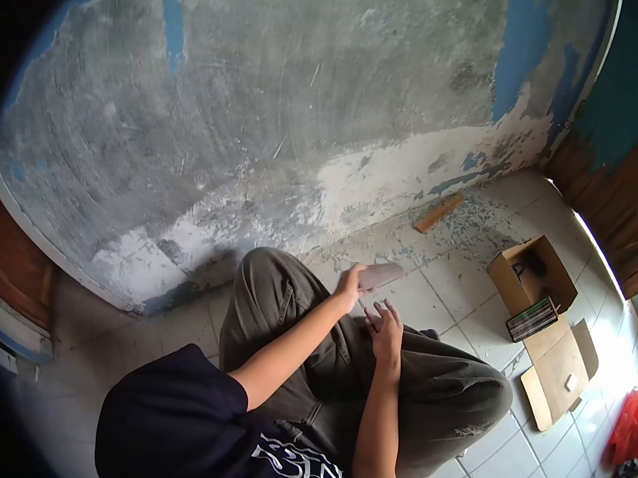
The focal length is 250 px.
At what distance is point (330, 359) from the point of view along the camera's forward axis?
438 millimetres

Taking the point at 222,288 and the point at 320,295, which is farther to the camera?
the point at 222,288

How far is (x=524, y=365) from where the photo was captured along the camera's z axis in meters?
0.452

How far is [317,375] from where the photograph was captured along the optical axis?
0.433m

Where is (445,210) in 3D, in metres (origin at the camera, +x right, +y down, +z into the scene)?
(0.447, -0.103, 0.793)

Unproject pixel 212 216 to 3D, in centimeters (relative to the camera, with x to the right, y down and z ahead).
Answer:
(-22.6, -4.7, 48.2)

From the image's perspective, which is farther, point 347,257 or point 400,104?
point 347,257

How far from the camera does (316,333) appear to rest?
0.424 m

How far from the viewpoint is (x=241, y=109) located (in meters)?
0.334

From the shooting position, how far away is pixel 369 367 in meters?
0.446

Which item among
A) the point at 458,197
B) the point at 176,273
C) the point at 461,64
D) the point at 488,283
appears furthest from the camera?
the point at 458,197

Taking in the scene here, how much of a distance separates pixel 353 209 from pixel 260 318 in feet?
1.275

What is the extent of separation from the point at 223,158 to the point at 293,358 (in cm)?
36.0

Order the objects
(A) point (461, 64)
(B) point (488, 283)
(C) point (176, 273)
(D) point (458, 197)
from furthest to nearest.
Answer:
(D) point (458, 197) → (B) point (488, 283) → (C) point (176, 273) → (A) point (461, 64)

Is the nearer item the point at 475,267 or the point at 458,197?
the point at 475,267

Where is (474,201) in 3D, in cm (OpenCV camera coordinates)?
(59.8, -15.3, 81.3)

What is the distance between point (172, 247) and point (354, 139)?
46.6 centimetres

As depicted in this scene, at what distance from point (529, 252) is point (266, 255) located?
0.817 metres

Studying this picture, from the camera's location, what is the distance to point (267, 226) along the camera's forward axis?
58.2 cm

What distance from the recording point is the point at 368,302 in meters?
0.636

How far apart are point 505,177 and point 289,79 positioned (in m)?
1.105

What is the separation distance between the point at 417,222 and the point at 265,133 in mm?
578

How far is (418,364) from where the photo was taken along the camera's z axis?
0.370 meters
